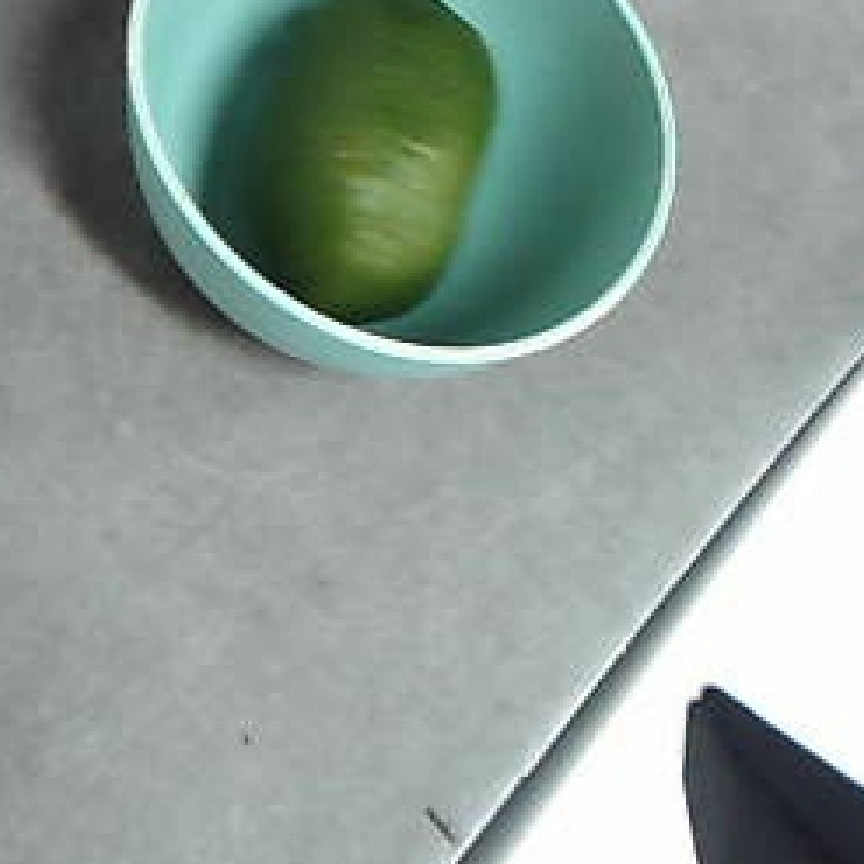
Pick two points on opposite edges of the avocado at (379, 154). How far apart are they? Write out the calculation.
Real size ~ 4.8 cm
Opposite edges: (265, 121), (473, 182)
Size in the image = sqrt((473 - 265)**2 + (182 - 121)**2) = 217 px
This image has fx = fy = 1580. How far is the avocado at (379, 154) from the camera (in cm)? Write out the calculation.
Distance = focal length * real size / size in the image = 1580 * 4.8 / 217 = 34.9 cm
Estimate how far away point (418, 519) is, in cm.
36.0
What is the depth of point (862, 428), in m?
0.412
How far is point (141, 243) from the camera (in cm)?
36.0
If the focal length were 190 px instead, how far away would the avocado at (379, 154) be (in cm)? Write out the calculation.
Distance = focal length * real size / size in the image = 190 * 4.8 / 217 = 4.2 cm
